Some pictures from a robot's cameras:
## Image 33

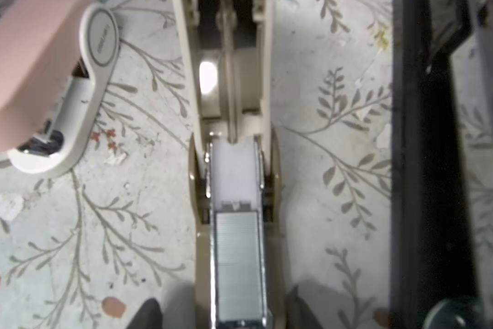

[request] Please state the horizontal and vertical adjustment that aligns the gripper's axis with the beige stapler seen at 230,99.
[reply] right 0.003 m and up 0.058 m
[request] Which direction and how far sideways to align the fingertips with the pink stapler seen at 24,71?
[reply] left 0.059 m
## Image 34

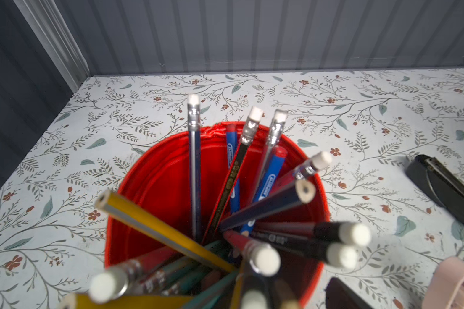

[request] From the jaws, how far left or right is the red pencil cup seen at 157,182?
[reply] left 0.042 m
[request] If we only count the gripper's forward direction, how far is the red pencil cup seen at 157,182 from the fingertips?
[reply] approximately 0.049 m
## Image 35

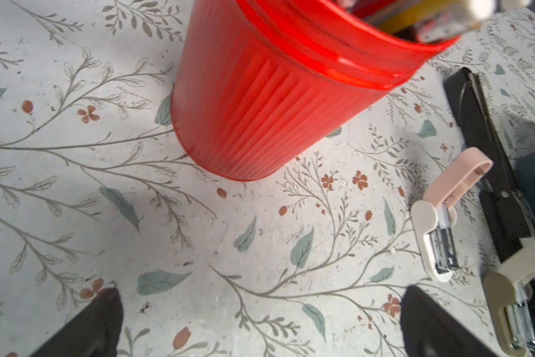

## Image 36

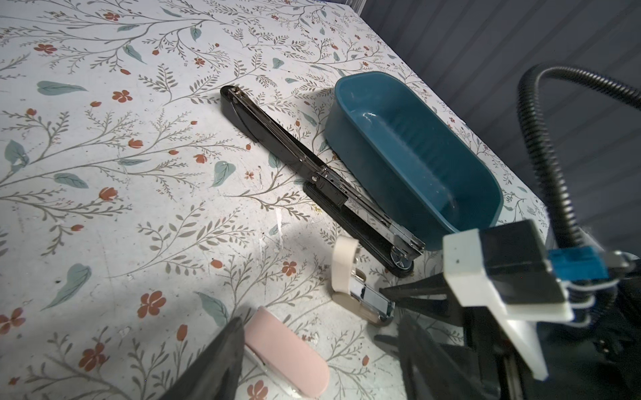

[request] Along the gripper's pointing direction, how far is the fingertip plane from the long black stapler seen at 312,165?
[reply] approximately 0.176 m
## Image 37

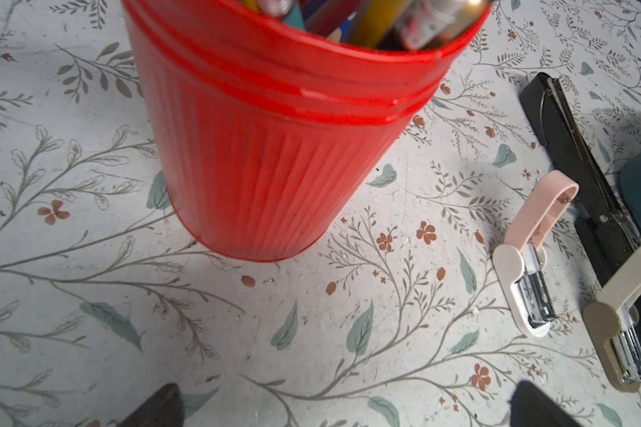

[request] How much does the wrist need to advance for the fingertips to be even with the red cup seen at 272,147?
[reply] approximately 0.025 m
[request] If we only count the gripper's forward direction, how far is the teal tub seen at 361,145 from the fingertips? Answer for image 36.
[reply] approximately 0.200 m
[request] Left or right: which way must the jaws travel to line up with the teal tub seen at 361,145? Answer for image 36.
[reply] right
